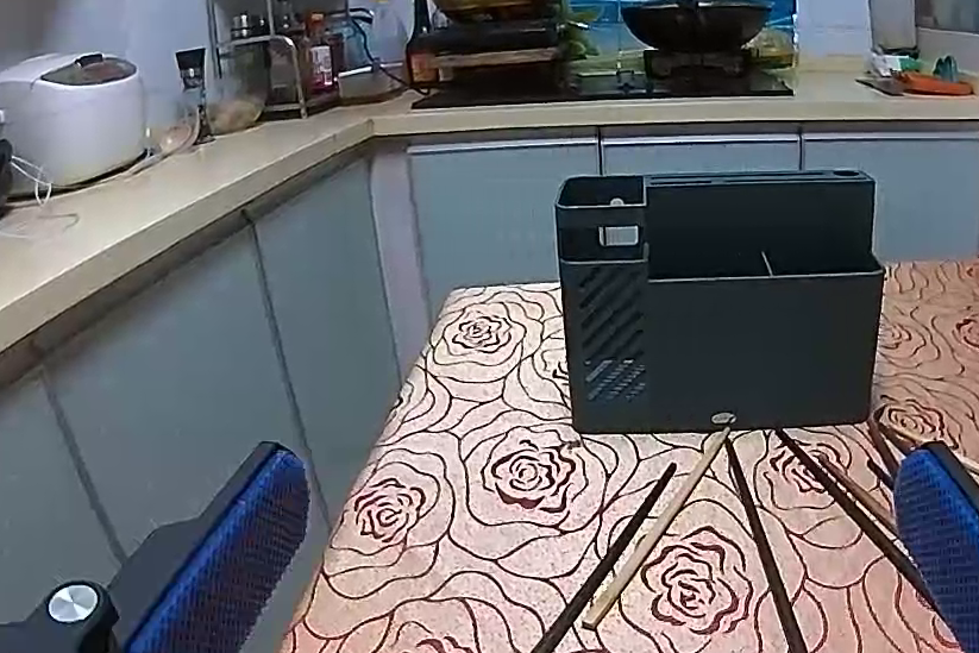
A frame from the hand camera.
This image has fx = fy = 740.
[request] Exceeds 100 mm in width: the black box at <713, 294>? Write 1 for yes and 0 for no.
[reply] 1
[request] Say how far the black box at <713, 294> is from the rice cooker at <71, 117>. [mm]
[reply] ~997 mm
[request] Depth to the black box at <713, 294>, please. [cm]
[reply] ~45.7 cm
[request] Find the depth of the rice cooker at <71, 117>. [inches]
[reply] ~35.2 in
